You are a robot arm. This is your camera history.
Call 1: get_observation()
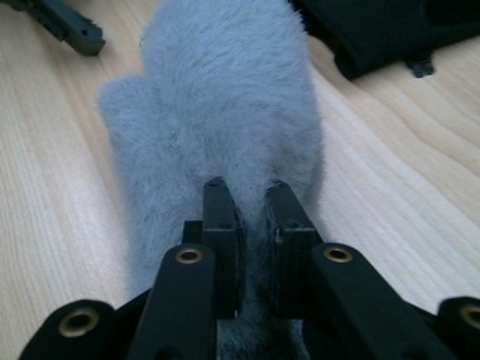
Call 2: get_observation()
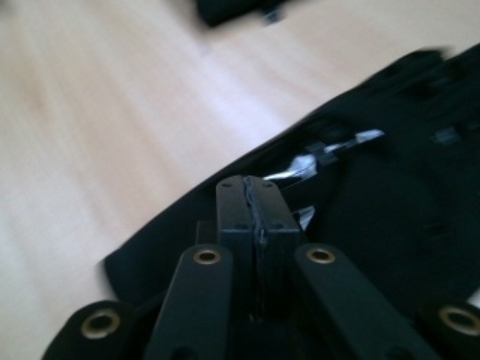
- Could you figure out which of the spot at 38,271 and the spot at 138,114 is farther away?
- The spot at 138,114.
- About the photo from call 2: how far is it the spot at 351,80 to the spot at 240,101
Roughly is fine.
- 6 cm.
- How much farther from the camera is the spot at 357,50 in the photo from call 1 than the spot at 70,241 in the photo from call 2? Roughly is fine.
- 4 cm.
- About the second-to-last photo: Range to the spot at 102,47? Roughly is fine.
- 20 cm.
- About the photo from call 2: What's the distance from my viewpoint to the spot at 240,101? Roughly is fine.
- 16 cm.
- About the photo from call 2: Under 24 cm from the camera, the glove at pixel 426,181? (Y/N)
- Y.
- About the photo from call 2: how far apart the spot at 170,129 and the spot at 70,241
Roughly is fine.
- 7 cm.
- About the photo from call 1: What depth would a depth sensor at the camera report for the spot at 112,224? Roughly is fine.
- 15 cm.
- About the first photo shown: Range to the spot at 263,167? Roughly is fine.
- 11 cm.
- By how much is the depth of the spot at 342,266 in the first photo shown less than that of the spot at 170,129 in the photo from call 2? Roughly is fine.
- 9 cm.
